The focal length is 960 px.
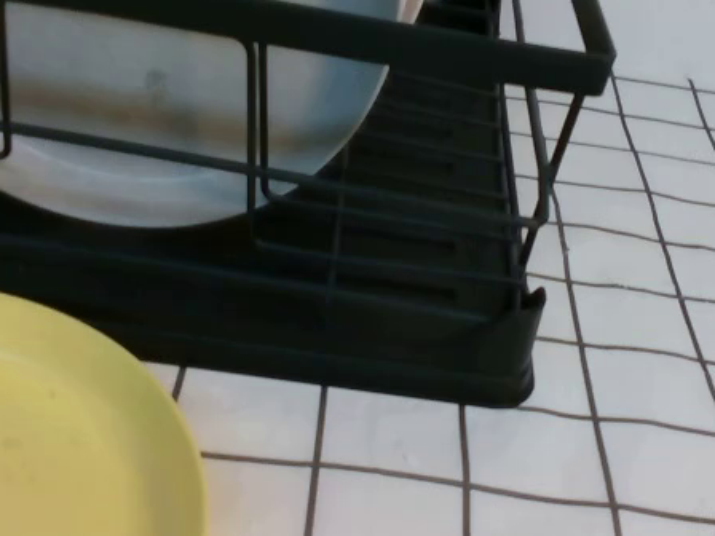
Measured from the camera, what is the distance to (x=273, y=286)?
1.169 ft

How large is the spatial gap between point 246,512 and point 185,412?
4.5 cm

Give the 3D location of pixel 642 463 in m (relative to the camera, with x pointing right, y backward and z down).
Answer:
(0.105, -0.350, 0.072)

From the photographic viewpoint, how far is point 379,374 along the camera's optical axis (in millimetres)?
348

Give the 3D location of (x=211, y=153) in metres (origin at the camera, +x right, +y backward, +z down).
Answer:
(-0.058, -0.390, -0.046)

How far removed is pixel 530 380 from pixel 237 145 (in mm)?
148

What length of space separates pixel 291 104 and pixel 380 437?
13.4 centimetres

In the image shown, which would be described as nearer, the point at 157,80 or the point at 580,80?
the point at 580,80

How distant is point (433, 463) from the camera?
1.083 feet

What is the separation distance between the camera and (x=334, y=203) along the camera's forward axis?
1.343ft

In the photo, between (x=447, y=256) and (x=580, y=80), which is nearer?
(x=580, y=80)

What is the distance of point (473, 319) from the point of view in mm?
348

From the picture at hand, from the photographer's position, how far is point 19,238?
0.355m

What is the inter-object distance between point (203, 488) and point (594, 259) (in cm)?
23.5

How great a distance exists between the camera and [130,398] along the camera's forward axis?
308mm

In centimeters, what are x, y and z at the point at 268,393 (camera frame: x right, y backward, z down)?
(-3.1, -34.2, 4.5)

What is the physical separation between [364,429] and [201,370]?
6.2cm

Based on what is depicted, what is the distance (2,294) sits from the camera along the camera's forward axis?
321 mm

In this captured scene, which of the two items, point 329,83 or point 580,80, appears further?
point 329,83

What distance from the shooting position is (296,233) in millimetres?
393

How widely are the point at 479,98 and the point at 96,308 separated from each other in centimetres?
25.3
